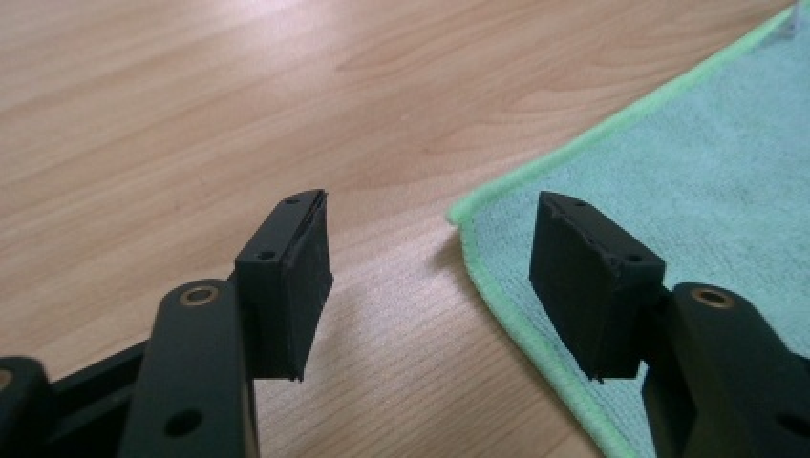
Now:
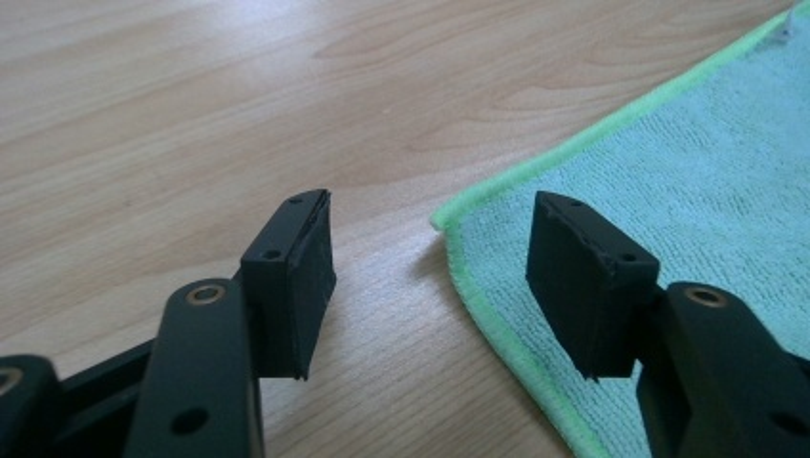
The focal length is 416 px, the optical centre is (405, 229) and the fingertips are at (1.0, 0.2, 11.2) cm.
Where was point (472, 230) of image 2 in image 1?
[485, 224]
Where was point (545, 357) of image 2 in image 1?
[555, 339]
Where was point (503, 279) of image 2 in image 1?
[515, 269]
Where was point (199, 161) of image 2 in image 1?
[238, 168]
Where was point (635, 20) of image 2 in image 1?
[641, 20]
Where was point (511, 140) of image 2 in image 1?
[521, 140]
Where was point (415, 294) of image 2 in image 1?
[434, 284]
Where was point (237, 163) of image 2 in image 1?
[271, 169]
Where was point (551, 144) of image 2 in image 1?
[559, 143]
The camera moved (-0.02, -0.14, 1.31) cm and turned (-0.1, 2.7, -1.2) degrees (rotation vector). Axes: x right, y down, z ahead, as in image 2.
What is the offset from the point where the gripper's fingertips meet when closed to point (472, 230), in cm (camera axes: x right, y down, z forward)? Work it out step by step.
Match in image 1: (485, 224)
Lens distortion: small
Corrected for the turn = (485, 224) rotated by (0.1, -2.7, 1.2) degrees = (465, 225)
Shift in x = 465 - 472 = -7 px, too small to triangulate
Depth ≈ 12.5 cm
Right of the camera = (x - centre x) · depth / focal length = (472 - 405) · 12.5 / 416 = 2.0 cm
Down from the camera = (y - centre y) · depth / focal length = (230 - 229) · 12.5 / 416 = 0.0 cm
Offset = (right, down, depth) - fingertips = (2.0, 0.0, 12.5) - (1.0, 0.2, 11.2) = (1.0, -0.2, 1.3) cm
Would the fingertips close on that exact spot? maybe
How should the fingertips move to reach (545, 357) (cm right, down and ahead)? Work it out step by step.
Match in image 1: (555, 339)
Lens distortion: small
Corrected for the turn = (555, 339) rotated by (0.1, -2.7, 1.2) degrees = (531, 339)
Shift in y = 339 - 357 = -18 px
Pixels from centre = 339 - 229 = 110 px
Depth = (focal length · move down - pixels from centre · move ahead) / shift = (416 · (-0.14) - 110 · 1.31) / (-18) = (-58.24 - 144.1) / (-18) = -202.34 / (-18) = 11.2 cm
Right of the camera = (x - centre x) · depth / focal length = (545 - 405) · 11.2 / 416 = 3.8 cm
Down from the camera = (y - centre y) · depth / focal length = (357 - 229) · 11.2 / 416 = 3.4 cm
Offset = (right, down, depth) - fingertips = (3.8, 3.4, 11.2) - (1.0, 0.2, 11.2) = (2.8, 3.2, 0.0) cm
Would the fingertips close on that exact spot? no
